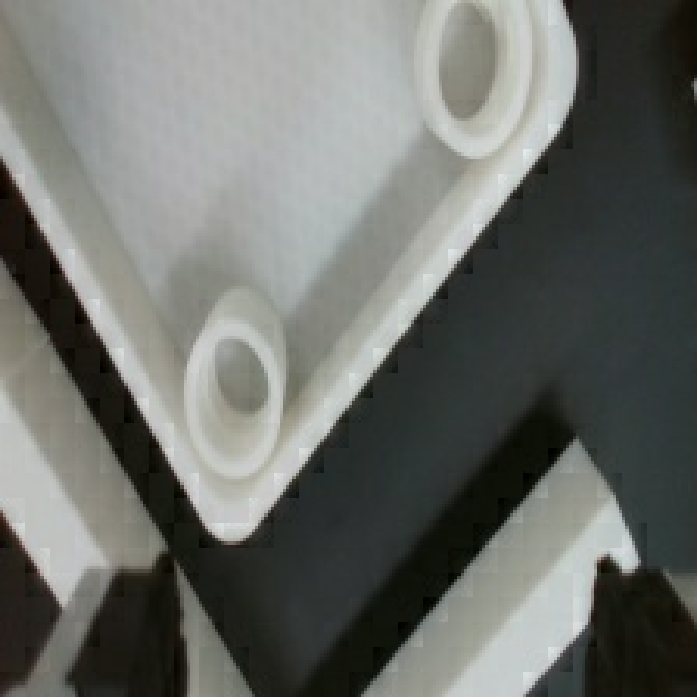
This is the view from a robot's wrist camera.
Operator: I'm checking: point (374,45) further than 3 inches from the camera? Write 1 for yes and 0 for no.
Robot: 1
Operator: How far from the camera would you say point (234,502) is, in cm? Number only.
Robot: 17.4
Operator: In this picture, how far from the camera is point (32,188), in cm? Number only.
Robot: 16.0
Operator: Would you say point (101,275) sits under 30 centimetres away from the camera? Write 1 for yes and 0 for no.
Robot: 1
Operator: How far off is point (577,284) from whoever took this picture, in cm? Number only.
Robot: 19.6
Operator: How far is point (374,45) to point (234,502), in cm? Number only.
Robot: 10.4
